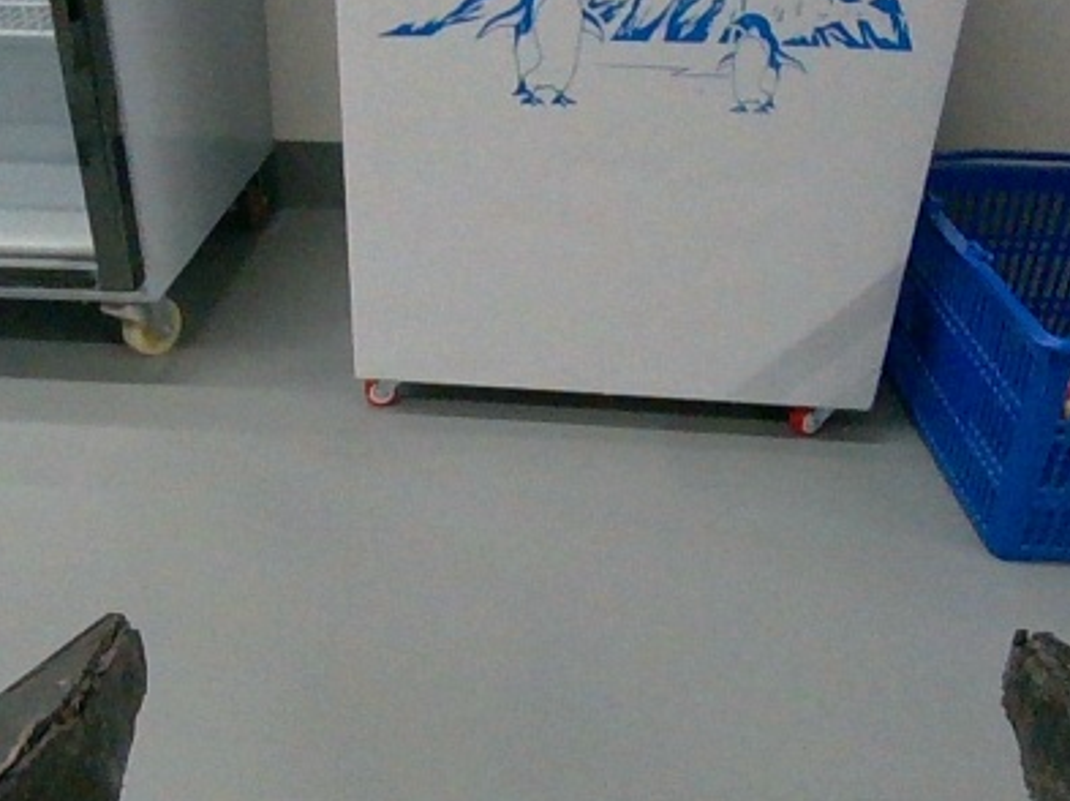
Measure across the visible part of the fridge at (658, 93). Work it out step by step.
Physical size: about 49.4 cm
Opposite edges: (344, 93), (943, 93)
Size in pixels = 943 - 344 = 599 px
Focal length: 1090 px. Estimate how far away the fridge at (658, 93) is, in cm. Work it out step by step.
Depth = focal length * physical size / size in pixels = 1090 * 49.4 / 599 = 89.9 cm
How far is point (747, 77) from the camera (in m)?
0.882
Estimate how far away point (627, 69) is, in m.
0.887
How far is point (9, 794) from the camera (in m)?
0.075
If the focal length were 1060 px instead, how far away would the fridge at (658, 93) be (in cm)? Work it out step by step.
Depth = focal length * physical size / size in pixels = 1060 * 49.4 / 599 = 87.4 cm
